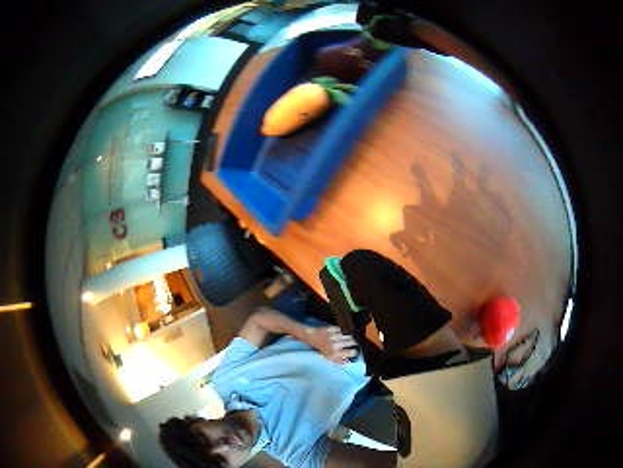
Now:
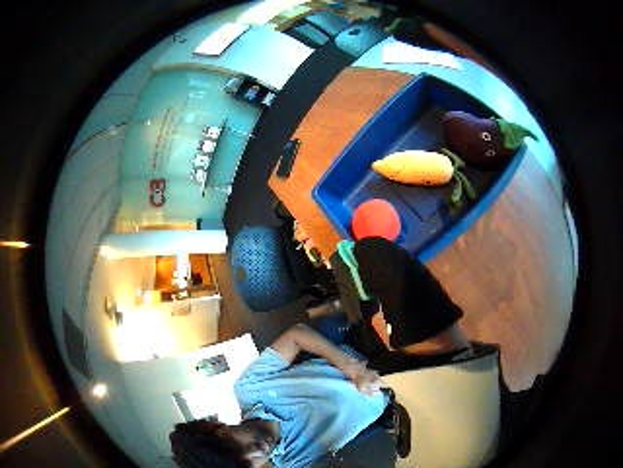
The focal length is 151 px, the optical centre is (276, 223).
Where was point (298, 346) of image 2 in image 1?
[262, 328]
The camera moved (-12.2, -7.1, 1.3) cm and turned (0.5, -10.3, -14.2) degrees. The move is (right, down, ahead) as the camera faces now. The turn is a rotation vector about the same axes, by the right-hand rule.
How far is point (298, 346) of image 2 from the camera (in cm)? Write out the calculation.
Match in image 1: (262, 328)
Lens distortion: too large to triangulate
Estimated depth ≈ 38.7 cm
